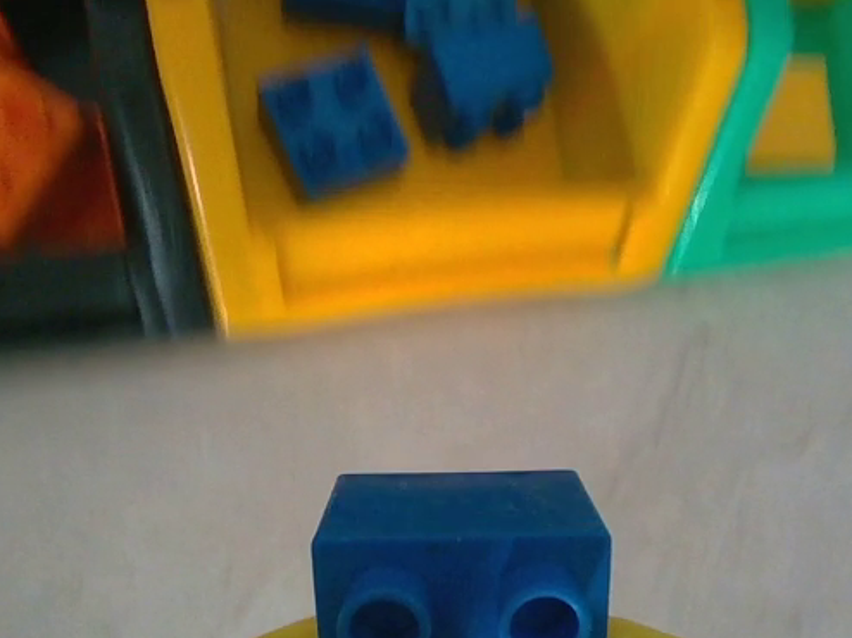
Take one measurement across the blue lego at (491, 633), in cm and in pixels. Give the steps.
Real size ≈ 3.0 cm
Edge pixels: (319, 637), (605, 632)
Size in the image = √((605 - 319)² + (637 - 632)²) = 286 px
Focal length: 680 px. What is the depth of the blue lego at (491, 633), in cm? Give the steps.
Distance from the camera = focal length · real size / size in the image = 680 · 3.0 / 286 = 7.1 cm
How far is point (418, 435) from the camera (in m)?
0.206
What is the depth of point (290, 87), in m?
0.172
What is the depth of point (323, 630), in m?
0.071
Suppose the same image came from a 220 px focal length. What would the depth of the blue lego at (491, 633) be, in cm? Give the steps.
Distance from the camera = focal length · real size / size in the image = 220 · 3.0 / 286 = 2.3 cm
